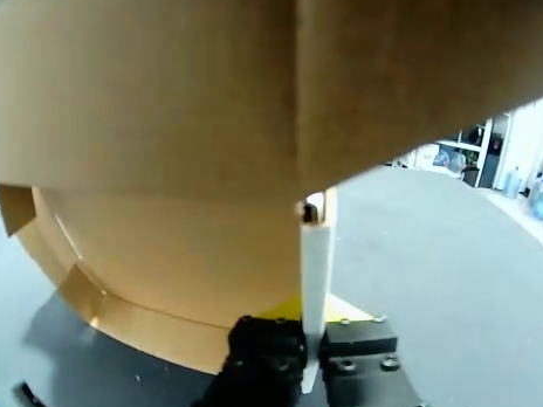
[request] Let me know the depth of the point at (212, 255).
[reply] approx. 111 mm
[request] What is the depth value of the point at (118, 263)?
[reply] approx. 140 mm
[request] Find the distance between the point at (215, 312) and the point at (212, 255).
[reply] approx. 61 mm
